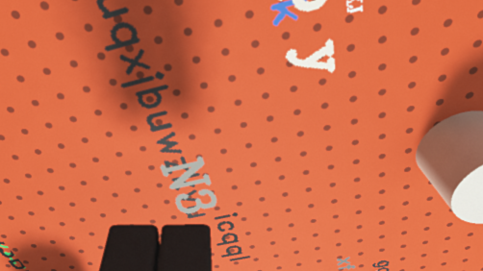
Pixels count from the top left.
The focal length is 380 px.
Q: How far do I shift left or right to line up with the cap at (465,164)? Round it.
A: Right by 8 cm
Q: Relative to the hand, does the spot at pixel (254,22) fall on the left or right?
A: Right
Q: If the gripper were to line up with the spot at pixel (78,241), would it shift left or right?
A: Left
